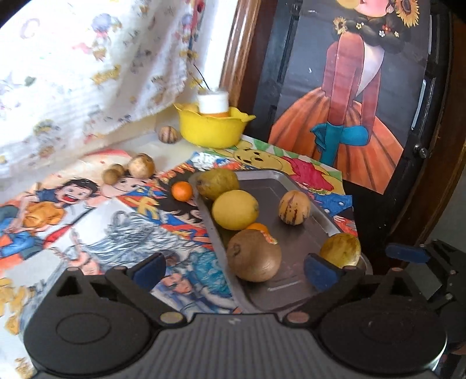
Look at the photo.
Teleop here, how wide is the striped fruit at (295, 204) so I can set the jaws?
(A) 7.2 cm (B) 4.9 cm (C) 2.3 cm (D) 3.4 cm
(B) 4.9 cm
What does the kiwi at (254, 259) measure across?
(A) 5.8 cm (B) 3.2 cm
(A) 5.8 cm
